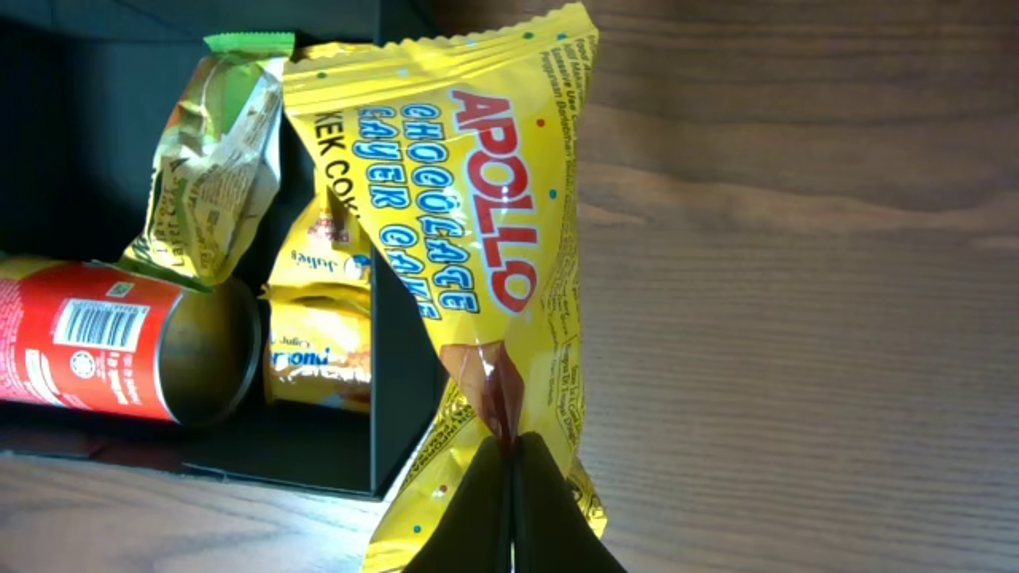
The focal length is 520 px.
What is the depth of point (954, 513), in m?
0.237
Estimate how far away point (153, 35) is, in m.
0.243
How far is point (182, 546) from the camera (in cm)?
29.3
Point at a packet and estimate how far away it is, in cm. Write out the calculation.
Location: (214, 190)
Edges: (178, 282), (262, 34)
Size in pixels = √((262 − 178)² + (282 − 34)²) = 262 px
Real size ≈ 11.1 cm
Depth = focal length × real size / size in pixels = 520 × 11.1 / 262 = 22.0 cm
